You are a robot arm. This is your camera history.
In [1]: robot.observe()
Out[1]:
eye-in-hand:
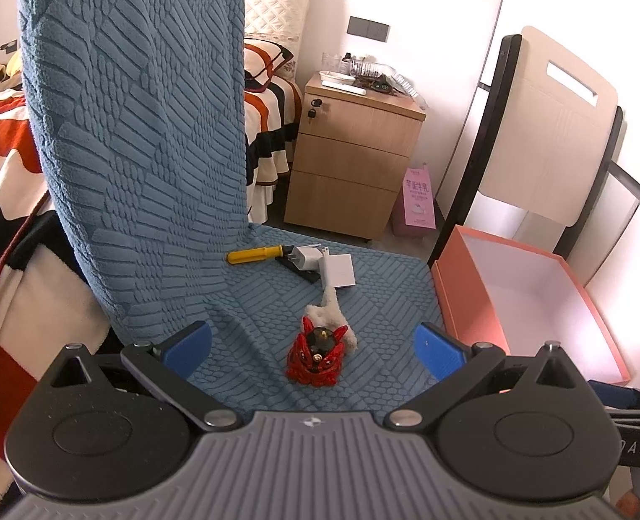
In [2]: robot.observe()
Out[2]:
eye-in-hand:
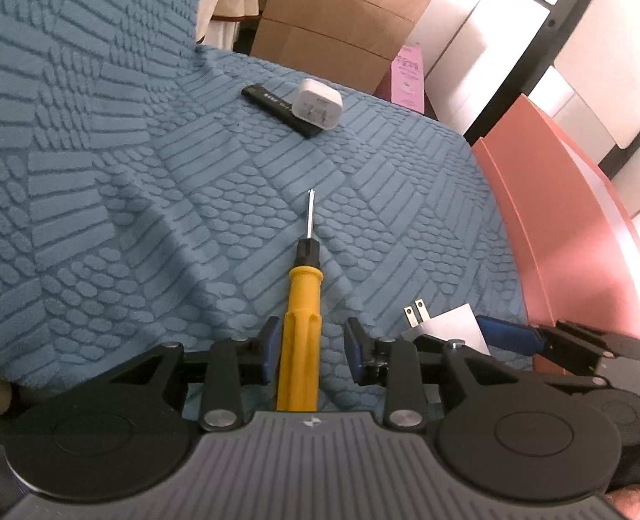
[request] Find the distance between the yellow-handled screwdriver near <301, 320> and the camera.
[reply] 15.5 cm
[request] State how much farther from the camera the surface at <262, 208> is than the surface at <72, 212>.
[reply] 7.3 cm
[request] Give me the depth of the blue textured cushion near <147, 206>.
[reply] 16.4 cm
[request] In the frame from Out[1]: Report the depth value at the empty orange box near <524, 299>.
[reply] 58.8 cm
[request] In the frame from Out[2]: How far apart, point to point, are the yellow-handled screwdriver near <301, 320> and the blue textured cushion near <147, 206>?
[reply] 11.2 cm
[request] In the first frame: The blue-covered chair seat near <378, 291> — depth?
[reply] 53.1 cm
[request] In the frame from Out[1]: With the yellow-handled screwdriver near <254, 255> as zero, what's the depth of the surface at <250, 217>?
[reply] 32.8 cm
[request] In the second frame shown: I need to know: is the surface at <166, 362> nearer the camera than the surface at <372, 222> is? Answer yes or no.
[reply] Yes
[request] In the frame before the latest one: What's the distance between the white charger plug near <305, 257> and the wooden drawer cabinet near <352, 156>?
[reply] 65.6 cm
